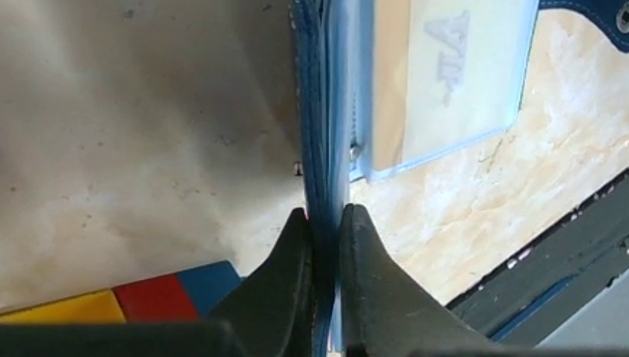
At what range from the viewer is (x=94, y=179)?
0.538 ft

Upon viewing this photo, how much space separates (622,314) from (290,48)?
17.16 inches

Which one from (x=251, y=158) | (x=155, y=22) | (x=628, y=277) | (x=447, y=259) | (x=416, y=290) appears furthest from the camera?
(x=628, y=277)

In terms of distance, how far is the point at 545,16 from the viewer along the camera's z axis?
0.23 meters

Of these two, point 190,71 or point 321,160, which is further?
point 190,71

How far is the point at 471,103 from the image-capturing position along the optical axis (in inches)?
8.00

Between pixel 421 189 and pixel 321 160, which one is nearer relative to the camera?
pixel 321 160

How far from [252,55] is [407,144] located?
0.202 ft

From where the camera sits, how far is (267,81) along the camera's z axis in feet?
0.58

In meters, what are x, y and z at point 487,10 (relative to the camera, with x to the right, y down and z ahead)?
(0.052, -0.050, 0.183)

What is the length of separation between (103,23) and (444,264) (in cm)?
20.8

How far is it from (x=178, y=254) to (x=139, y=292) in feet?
0.05

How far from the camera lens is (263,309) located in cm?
8.7

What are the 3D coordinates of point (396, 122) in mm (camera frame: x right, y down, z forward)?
(25, -17, 193)

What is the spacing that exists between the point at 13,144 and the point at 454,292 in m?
0.24

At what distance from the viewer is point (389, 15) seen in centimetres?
16.7

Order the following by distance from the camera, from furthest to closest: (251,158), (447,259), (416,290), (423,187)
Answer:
(447,259) → (423,187) → (251,158) → (416,290)

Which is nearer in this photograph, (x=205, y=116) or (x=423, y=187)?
(x=205, y=116)

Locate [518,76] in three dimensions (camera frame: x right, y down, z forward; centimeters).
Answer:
(6.8, -3.4, 20.6)

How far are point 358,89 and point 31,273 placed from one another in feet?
0.34

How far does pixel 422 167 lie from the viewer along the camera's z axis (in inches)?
9.53

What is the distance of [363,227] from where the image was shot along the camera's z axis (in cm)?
13.0

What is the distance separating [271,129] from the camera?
18.7cm
